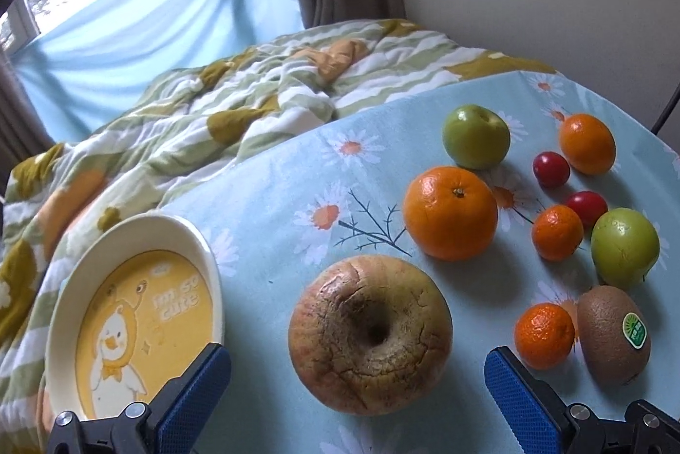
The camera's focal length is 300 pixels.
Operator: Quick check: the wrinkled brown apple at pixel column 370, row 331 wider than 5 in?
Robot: no
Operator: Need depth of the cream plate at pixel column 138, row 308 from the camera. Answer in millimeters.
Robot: 181
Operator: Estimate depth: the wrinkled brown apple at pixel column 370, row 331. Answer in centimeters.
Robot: 11.3
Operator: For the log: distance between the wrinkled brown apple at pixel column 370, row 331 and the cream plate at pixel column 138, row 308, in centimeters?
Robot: 18.6
